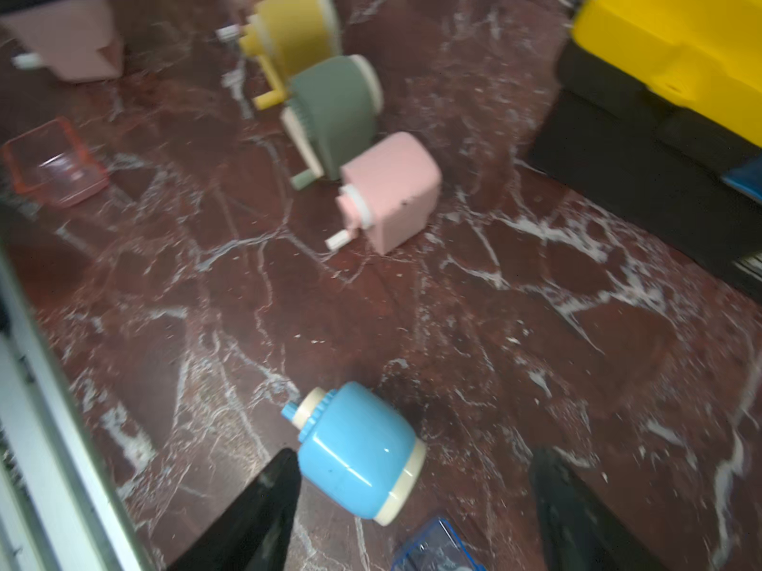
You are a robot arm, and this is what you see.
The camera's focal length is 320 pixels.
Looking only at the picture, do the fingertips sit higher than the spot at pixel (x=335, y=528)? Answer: yes
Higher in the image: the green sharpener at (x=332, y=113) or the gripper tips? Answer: the green sharpener at (x=332, y=113)
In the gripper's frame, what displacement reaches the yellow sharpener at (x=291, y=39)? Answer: left 11.2 centimetres, up 14.0 centimetres, forward 28.1 centimetres
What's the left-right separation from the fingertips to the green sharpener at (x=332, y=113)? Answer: left 6.9 centimetres
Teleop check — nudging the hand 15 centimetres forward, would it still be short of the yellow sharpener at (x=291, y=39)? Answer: yes
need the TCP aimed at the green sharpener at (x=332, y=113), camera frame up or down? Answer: up
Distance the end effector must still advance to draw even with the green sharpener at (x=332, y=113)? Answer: 22.6 centimetres
